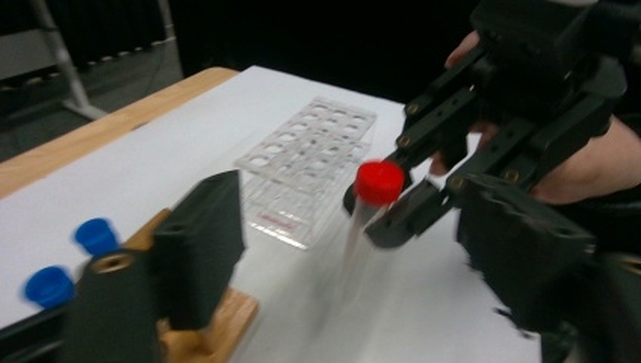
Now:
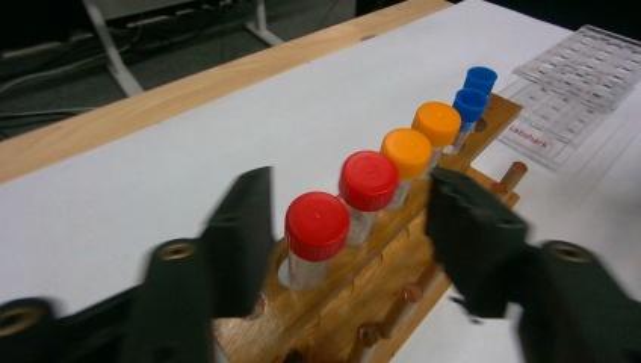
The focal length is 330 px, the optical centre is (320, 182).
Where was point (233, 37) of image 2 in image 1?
[49, 118]
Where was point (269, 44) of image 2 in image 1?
[96, 121]
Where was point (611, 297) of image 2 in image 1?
on the gripper
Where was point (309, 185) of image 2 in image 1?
out of view
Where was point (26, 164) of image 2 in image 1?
out of view
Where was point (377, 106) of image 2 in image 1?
[122, 219]
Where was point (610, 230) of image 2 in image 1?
[354, 306]
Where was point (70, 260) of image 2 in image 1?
out of view
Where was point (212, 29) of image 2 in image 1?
[17, 114]
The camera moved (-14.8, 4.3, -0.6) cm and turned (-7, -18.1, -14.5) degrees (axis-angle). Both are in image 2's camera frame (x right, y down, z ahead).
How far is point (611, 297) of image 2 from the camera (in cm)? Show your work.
In image 1: it moves with the camera, so can't triangulate
Estimated depth: about 5.5 cm
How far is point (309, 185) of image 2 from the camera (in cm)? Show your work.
In image 1: out of view, so can't triangulate
Estimated depth: about 28.9 cm
